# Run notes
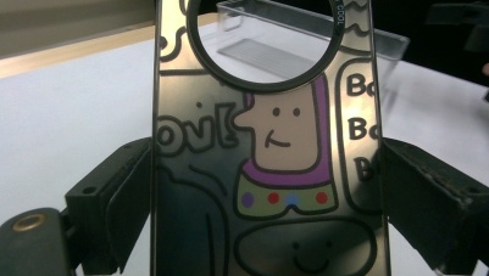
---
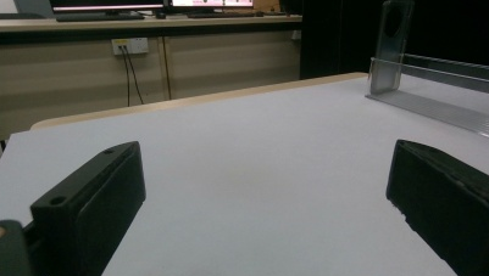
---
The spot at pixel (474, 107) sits 36.4 centimeters from the camera.
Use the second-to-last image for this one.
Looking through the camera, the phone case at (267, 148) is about 8.0 centimeters away.
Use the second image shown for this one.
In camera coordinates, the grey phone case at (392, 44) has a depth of 47.7 centimeters.
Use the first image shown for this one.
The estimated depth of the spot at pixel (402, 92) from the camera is 40.2 centimeters.
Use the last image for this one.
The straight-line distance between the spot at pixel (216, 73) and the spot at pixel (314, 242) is 153.7 centimeters.
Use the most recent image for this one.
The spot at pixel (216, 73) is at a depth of 164.4 centimeters.
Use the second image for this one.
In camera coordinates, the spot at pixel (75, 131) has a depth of 36.6 centimeters.
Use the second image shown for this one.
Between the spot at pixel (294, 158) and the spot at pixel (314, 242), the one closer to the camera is the spot at pixel (314, 242).
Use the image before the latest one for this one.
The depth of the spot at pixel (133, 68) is 35.3 centimeters.
